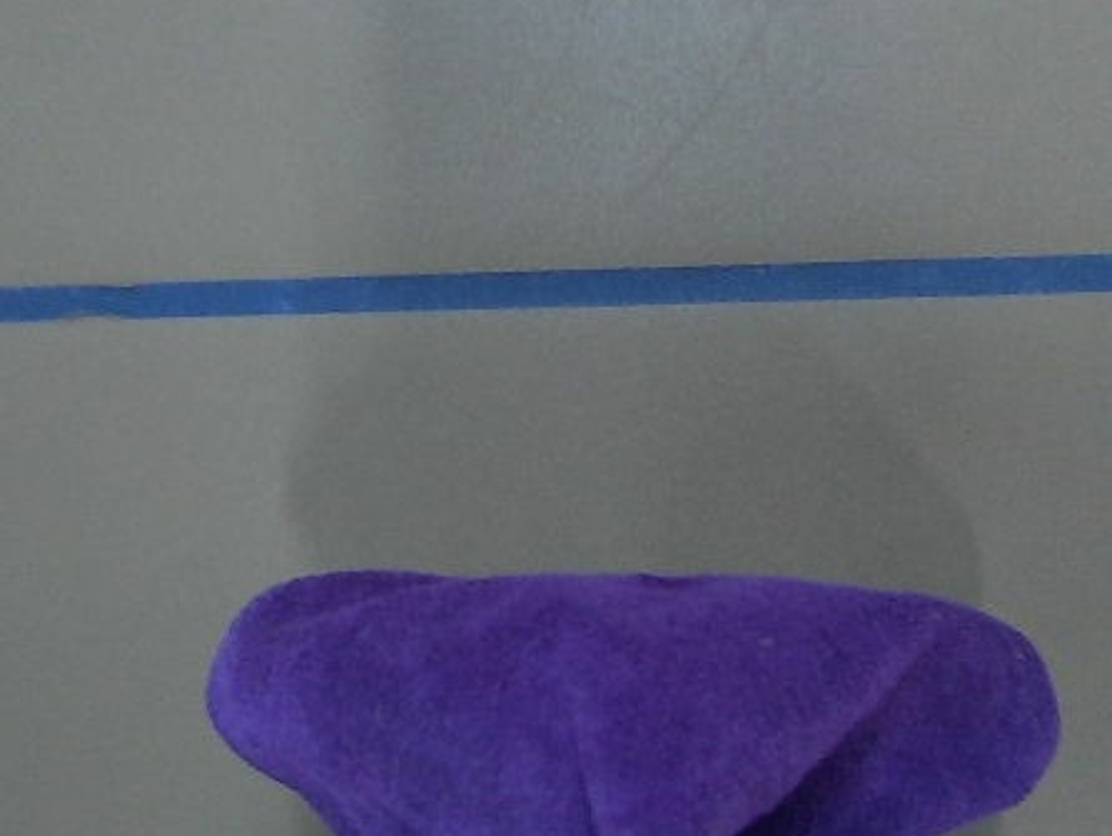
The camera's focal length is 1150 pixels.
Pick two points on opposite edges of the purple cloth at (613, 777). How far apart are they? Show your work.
Physical span: about 16.8 cm
Edges: (273, 777), (1038, 777)
Span in the image = 1038 - 273 = 765 px
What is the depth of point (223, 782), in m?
0.303
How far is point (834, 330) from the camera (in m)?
0.303
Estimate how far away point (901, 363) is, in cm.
30.1
